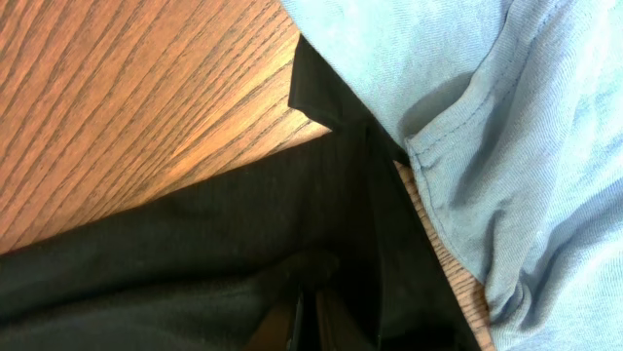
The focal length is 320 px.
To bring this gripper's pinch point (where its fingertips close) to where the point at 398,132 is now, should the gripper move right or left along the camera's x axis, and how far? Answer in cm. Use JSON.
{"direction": "right", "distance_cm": 3.8}

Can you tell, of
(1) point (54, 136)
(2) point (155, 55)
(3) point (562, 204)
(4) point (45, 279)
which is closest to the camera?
(3) point (562, 204)

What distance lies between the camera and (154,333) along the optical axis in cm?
19.7

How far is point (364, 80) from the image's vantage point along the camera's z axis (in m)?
0.130

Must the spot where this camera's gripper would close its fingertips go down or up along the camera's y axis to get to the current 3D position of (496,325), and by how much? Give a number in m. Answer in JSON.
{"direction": "down", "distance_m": 0.032}

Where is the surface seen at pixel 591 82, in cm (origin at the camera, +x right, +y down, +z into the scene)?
(10.5, -3.4, 11.7)

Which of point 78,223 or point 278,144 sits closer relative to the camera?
point 278,144

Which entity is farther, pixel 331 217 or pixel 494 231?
pixel 331 217

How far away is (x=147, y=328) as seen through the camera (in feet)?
0.643

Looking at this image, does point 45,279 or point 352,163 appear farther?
point 45,279

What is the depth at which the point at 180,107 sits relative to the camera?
0.159m

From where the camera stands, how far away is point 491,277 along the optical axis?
0.135 meters

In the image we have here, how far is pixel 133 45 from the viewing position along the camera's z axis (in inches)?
6.11

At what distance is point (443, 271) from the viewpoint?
151 millimetres

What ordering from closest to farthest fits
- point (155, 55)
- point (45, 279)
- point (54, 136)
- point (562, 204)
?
point (562, 204)
point (155, 55)
point (54, 136)
point (45, 279)

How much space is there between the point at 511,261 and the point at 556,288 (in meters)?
0.021

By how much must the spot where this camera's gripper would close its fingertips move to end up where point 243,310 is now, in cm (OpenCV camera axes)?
(-3.7, 4.3, 8.6)

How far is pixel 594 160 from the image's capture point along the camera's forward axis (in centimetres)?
12.1

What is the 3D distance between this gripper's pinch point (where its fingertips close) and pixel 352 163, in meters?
0.068

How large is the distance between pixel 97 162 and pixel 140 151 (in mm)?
30

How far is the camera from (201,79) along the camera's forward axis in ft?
0.501

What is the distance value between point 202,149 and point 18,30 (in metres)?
0.118

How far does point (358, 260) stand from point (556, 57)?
0.369 ft

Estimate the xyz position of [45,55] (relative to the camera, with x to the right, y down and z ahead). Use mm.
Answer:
(-140, -63, 166)

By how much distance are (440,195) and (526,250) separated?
1.59 inches

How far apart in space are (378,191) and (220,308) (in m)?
0.115

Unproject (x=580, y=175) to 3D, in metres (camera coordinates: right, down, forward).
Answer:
(0.107, 0.000, 0.123)
